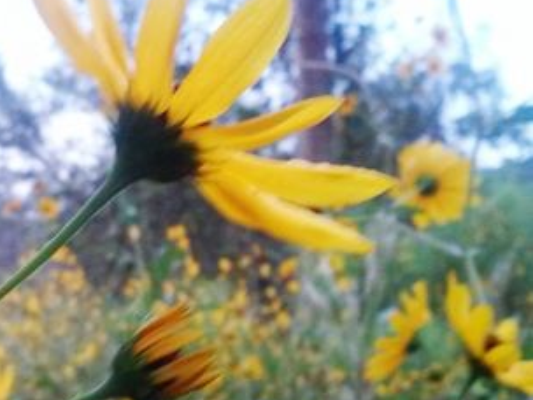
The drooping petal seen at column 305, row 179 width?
0.7 centimeters
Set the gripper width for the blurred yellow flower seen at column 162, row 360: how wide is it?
1.5 centimeters
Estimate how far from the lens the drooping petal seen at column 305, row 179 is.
28.0 centimeters
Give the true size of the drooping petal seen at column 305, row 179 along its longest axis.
3.3 centimeters
